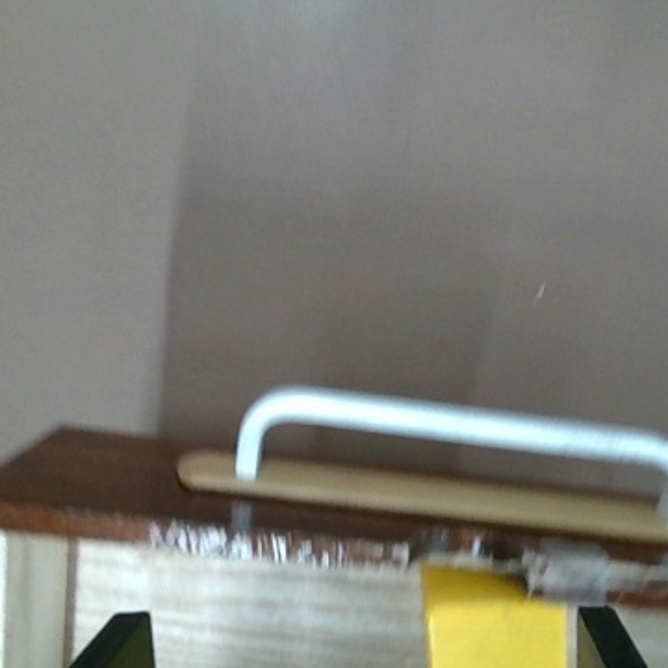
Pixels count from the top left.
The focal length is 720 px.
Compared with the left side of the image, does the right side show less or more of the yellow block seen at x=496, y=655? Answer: more
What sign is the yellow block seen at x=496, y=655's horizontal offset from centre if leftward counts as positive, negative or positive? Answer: negative
